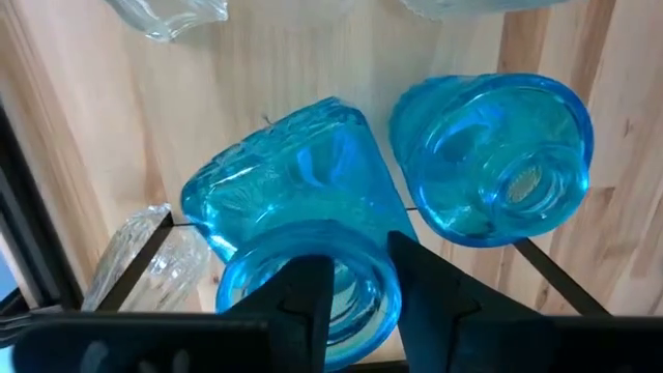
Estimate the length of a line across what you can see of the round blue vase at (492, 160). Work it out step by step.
True size ~ 6.4 cm
Edge pixels: (489, 75), (496, 246)
Size in pixels = sqrt((496 - 489)**2 + (246 - 75)**2) = 171 px
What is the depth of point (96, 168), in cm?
23.7
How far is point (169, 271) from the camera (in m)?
0.225
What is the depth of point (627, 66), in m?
0.237
